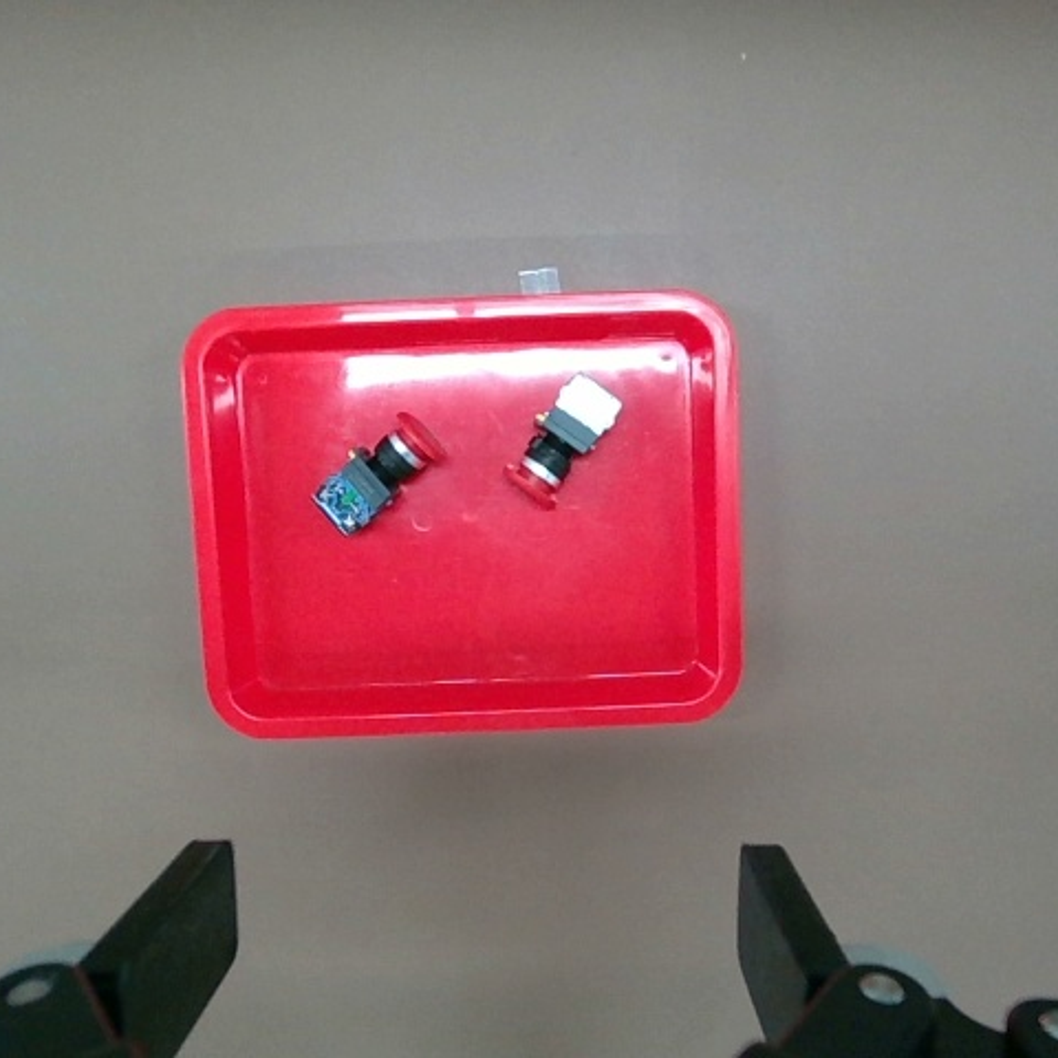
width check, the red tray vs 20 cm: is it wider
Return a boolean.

True

